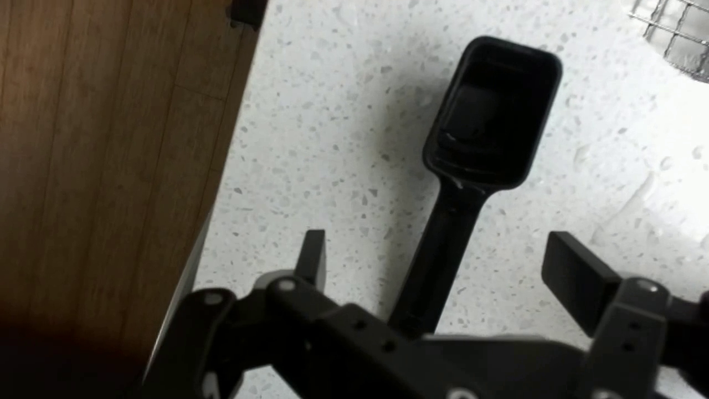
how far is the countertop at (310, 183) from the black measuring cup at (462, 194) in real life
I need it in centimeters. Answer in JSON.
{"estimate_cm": 6.9}

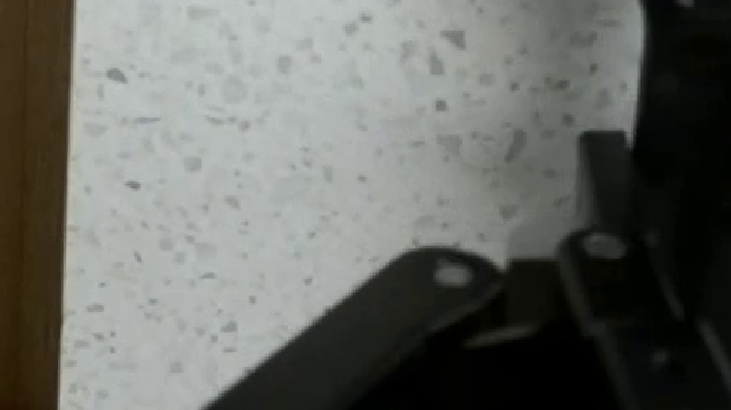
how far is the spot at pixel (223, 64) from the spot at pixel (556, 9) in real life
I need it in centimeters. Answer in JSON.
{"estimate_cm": 6.1}

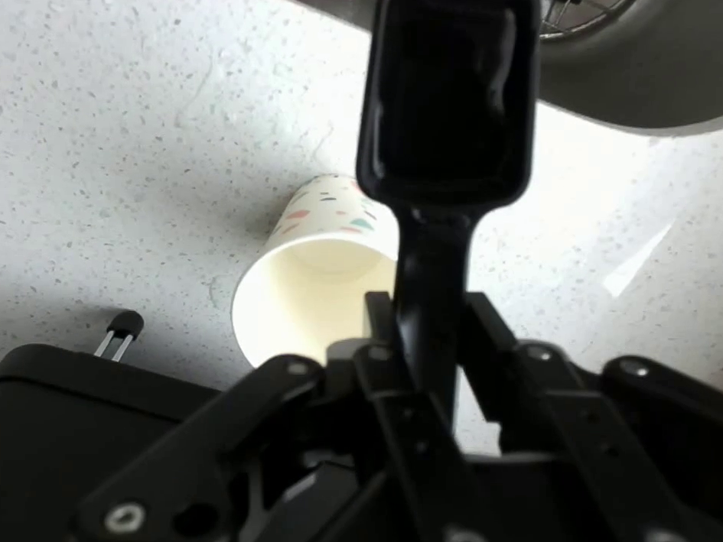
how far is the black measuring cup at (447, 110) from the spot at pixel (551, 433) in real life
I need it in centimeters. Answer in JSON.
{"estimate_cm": 7.9}

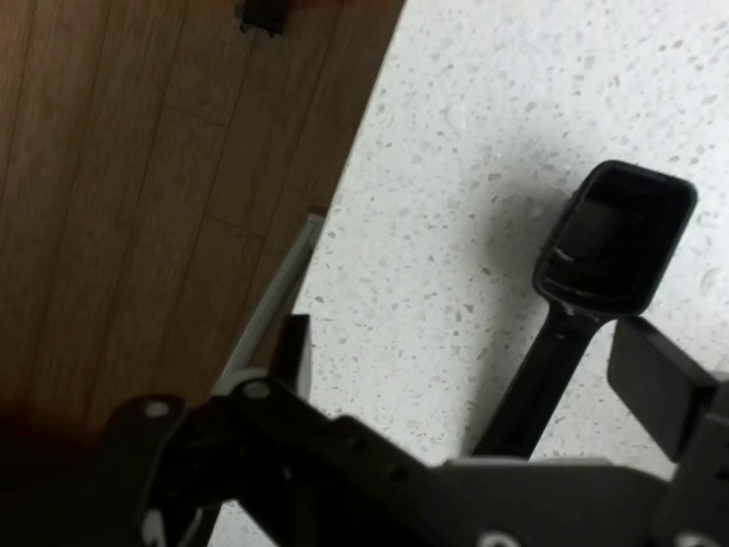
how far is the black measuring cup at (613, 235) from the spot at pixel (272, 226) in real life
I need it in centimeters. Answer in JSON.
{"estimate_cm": 105.3}

